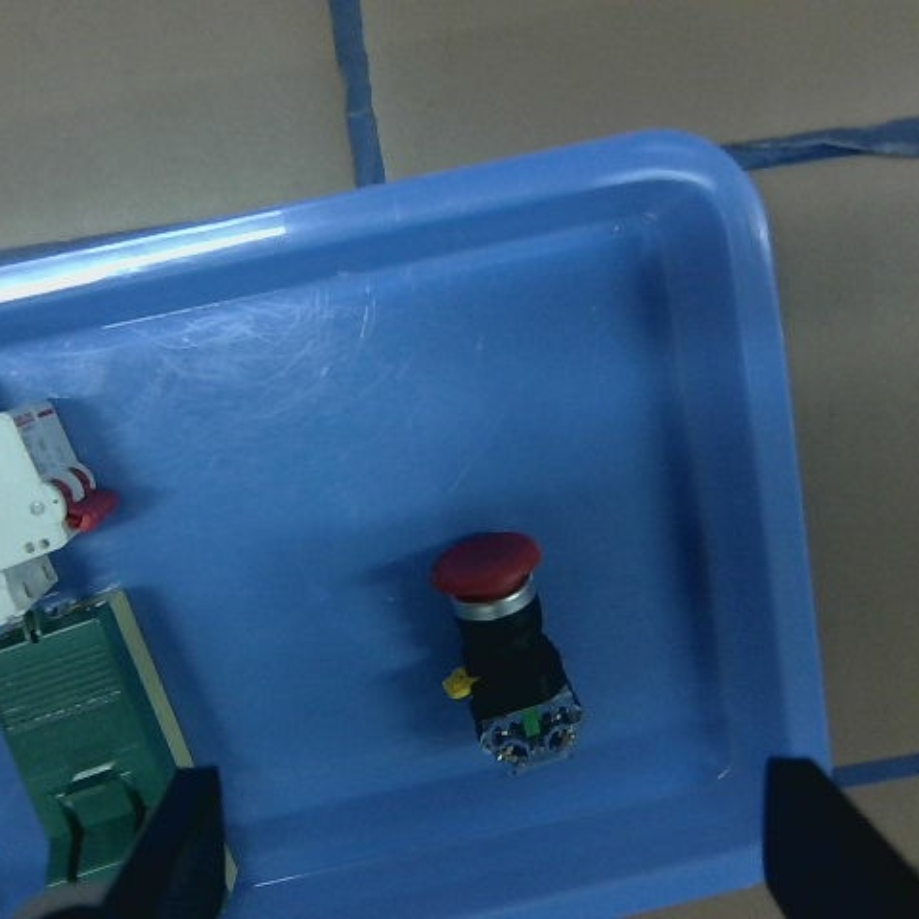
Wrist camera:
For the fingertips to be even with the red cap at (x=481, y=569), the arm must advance 134 millimeters.
